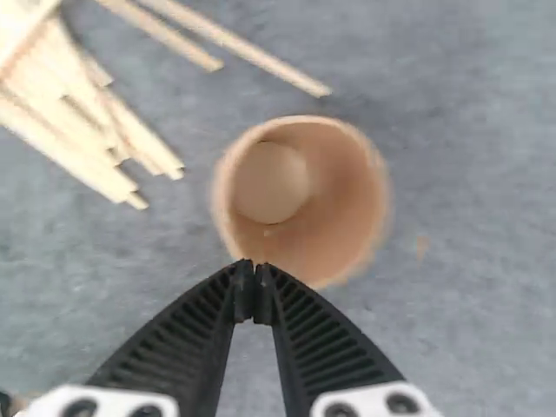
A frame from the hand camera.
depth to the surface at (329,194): 22.5 centimetres
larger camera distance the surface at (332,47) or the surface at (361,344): The surface at (332,47)
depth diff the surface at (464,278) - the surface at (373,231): 13.6 centimetres
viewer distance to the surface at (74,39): 22.5 centimetres
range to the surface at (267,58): 24.8 centimetres
